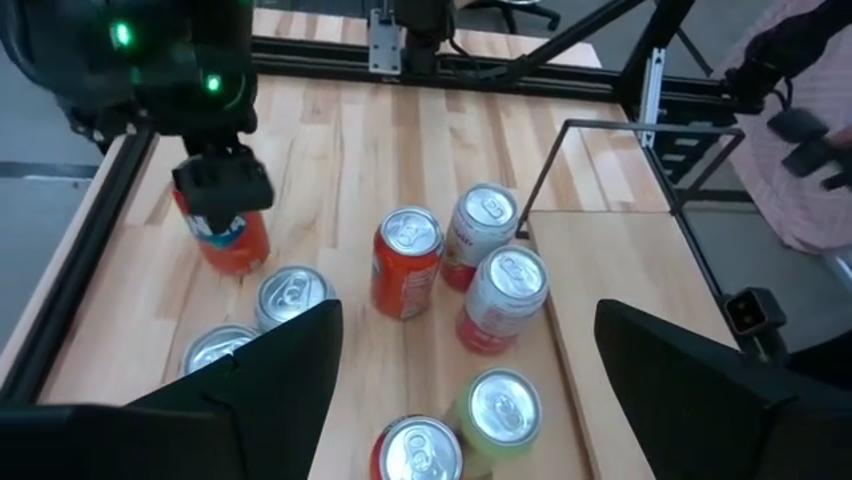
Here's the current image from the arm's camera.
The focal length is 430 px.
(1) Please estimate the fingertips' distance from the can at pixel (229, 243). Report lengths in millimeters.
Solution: About 379 millimetres
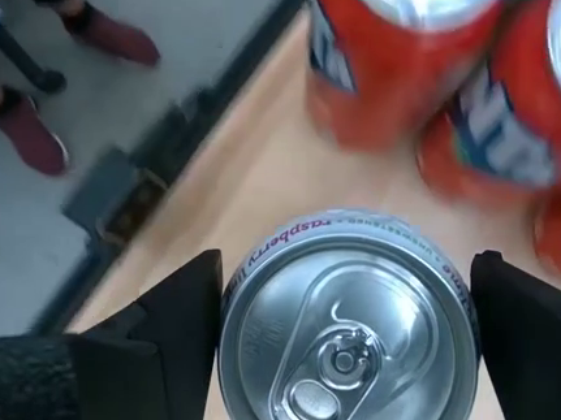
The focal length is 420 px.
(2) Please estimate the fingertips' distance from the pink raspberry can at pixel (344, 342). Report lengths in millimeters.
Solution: About 21 millimetres
